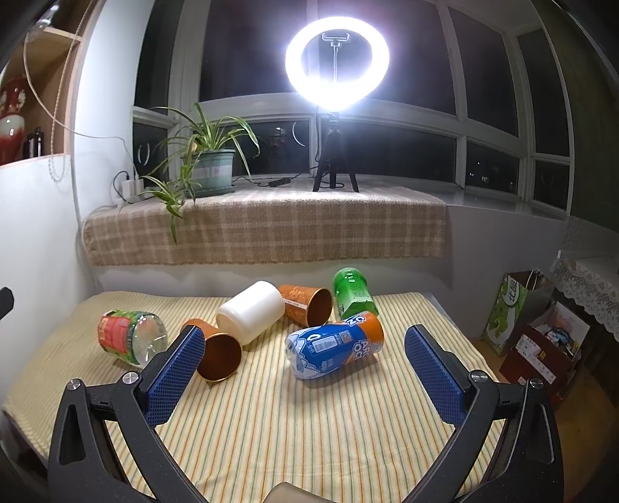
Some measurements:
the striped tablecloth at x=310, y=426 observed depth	217 millimeters.
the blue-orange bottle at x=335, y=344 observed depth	273 millimeters.
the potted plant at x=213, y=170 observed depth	539 millimeters.
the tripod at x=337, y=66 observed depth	434 millimeters.
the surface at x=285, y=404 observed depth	247 millimeters.
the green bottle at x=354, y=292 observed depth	385 millimeters.
